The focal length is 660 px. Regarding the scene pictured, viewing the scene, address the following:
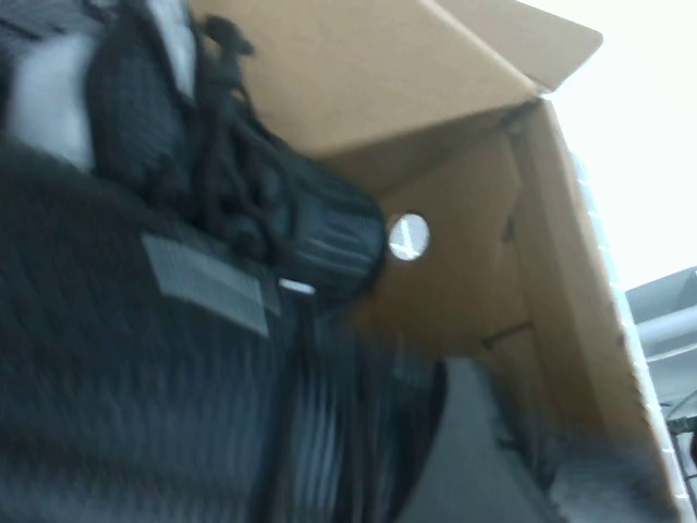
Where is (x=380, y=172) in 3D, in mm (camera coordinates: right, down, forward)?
(17, -47, 316)

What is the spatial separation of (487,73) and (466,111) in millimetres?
21

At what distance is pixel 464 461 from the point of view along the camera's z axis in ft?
0.238

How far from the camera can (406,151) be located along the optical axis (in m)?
0.304

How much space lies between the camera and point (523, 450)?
0.076 m

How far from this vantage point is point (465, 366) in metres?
0.109

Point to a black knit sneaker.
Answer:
(273, 208)

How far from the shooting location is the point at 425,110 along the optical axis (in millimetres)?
281

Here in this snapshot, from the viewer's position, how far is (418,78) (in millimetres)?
264

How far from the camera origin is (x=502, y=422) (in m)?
0.084

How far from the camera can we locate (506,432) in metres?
0.081

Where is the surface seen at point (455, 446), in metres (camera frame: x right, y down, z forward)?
(0.013, 0.021, 0.078)
